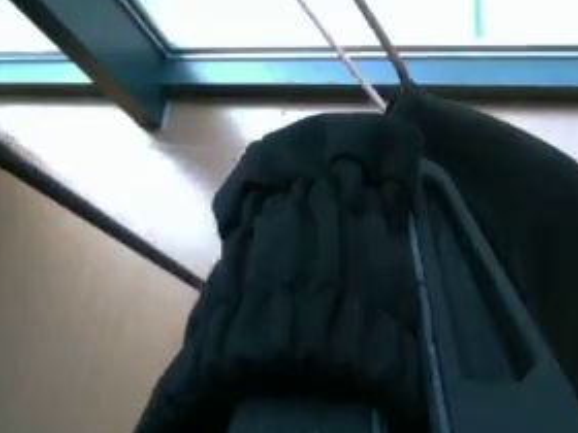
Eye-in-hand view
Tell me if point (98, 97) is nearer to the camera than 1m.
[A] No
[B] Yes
[A]

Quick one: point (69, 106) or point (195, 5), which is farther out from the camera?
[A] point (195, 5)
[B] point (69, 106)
[B]

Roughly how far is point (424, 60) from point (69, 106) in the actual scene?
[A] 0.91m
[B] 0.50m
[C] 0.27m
[A]

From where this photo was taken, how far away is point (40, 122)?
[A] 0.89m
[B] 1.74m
[B]

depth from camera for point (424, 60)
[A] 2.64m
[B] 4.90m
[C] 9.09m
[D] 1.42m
[D]

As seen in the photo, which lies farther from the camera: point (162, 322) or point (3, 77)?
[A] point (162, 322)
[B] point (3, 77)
[B]

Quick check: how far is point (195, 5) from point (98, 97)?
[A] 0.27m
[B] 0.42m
[B]

